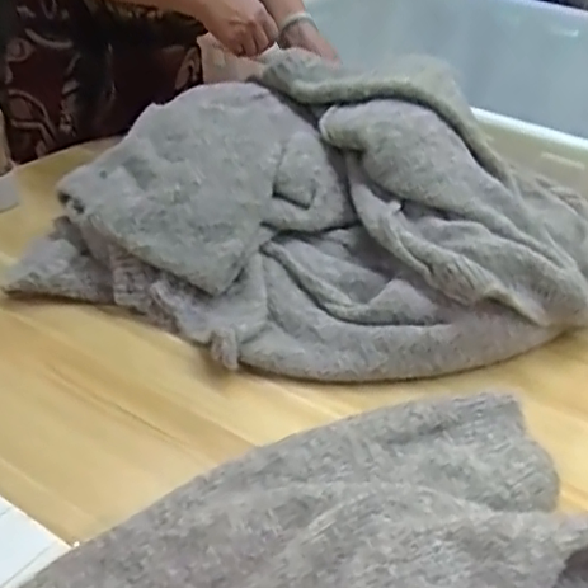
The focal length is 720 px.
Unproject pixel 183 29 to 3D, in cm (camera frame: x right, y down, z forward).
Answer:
(-15.3, -36.5, 102.2)

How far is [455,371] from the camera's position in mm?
708

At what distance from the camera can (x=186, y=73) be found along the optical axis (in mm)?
1191

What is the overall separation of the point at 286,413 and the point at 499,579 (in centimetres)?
27.2

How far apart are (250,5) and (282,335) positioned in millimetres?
456

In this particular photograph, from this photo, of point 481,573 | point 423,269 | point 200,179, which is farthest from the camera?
point 200,179

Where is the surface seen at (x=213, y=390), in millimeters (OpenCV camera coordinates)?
(-75, 91, 677)

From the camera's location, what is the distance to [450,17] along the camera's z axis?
1.636m

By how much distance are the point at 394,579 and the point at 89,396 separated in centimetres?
34.6

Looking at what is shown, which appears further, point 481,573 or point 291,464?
point 291,464

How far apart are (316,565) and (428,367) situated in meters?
0.293

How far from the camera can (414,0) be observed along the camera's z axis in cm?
160.9

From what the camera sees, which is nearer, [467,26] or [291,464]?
[291,464]

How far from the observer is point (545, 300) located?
739mm

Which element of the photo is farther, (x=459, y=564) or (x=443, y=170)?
(x=443, y=170)

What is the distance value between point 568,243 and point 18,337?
2.079 feet

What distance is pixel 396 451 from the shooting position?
589mm

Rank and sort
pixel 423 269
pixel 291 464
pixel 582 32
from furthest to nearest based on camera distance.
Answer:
pixel 582 32, pixel 423 269, pixel 291 464

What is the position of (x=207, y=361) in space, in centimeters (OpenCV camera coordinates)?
(-8.4, 6.6, 70.1)

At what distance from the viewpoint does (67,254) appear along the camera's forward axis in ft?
2.493

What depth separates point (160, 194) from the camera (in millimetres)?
765

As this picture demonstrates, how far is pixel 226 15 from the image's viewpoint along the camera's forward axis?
900mm

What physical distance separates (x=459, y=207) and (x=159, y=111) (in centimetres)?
35.2
